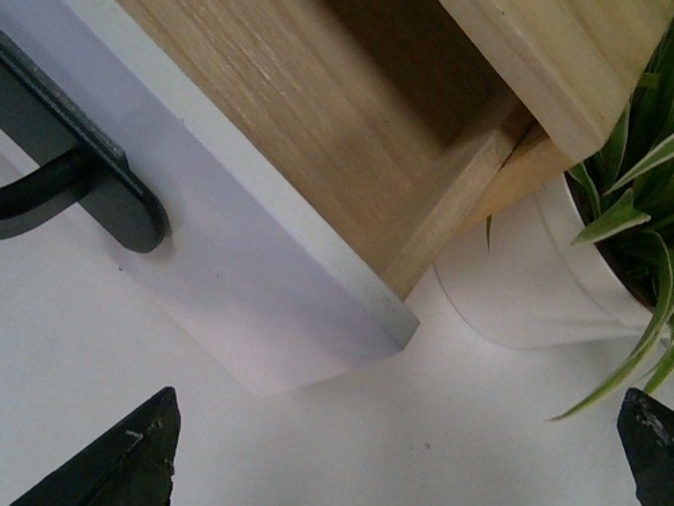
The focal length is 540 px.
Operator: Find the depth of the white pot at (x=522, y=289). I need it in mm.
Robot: 333mm
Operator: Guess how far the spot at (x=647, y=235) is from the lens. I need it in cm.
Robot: 28.0cm
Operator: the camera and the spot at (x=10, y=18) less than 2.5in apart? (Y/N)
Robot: N
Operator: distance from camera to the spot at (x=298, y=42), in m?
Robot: 0.230m
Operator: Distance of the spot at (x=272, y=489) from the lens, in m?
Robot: 0.281m
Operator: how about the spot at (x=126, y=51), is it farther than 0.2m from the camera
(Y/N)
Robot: N
